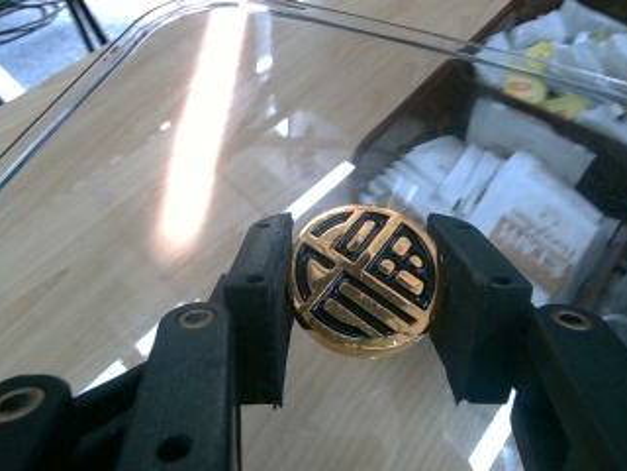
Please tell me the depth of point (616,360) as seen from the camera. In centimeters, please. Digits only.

6.0

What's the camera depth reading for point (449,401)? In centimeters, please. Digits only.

20.7

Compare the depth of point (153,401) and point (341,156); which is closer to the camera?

point (153,401)

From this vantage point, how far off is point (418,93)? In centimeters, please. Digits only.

24.0

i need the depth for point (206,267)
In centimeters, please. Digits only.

26.1

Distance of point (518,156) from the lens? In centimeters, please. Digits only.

23.6

